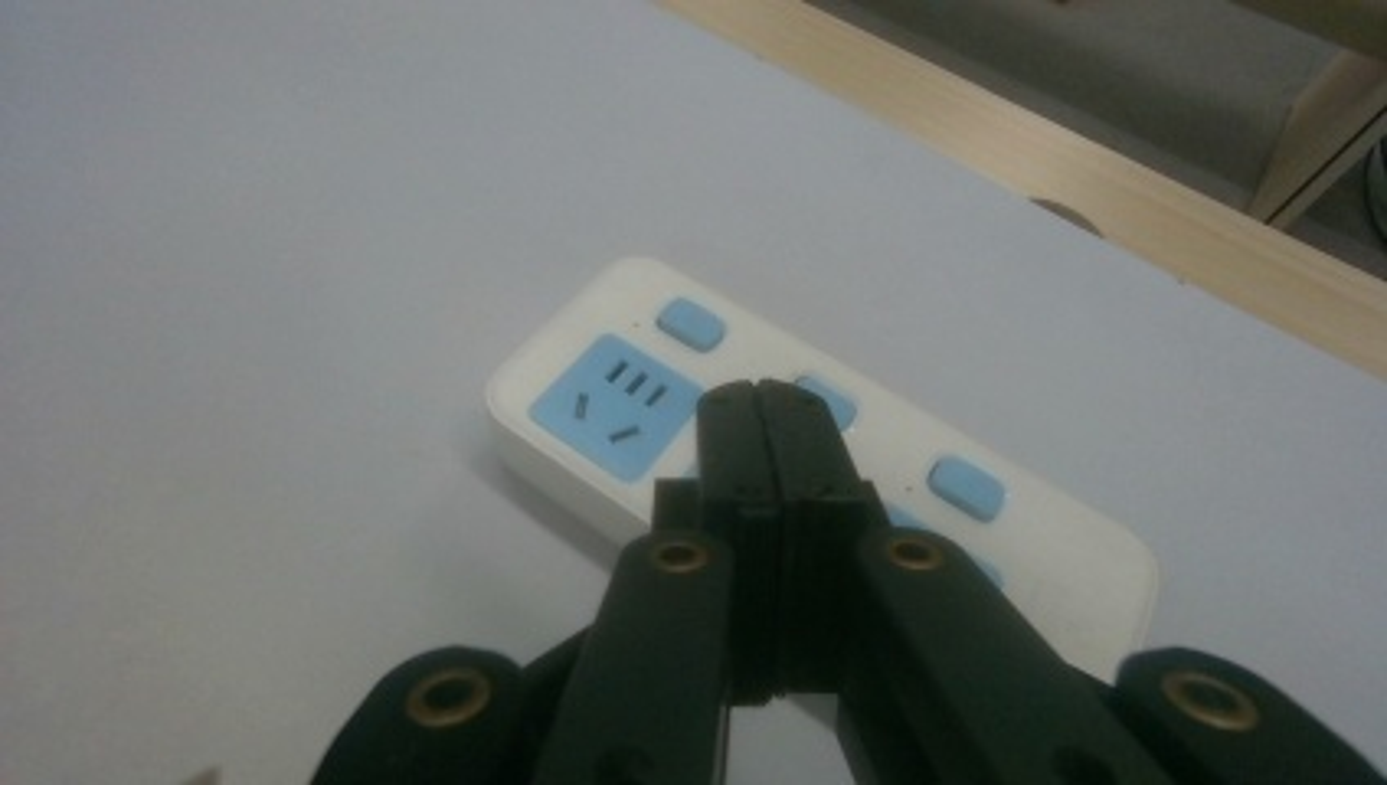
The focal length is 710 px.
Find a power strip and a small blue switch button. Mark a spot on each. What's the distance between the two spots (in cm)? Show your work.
Power strip: at (652, 338), depth ≈ 19.7 cm
Small blue switch button: at (966, 482), depth ≈ 17.7 cm
Offset in the image plane ≈ 8.8 cm
Depth offset = 19.7 − 17.7 = 2.0 cm
Total distance = √(offset in the image plane² + depth offset²) = √(8.8² + 2.0²) = 9.0 cm
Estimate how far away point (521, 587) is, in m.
0.18
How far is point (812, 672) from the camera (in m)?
0.08
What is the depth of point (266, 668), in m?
0.17
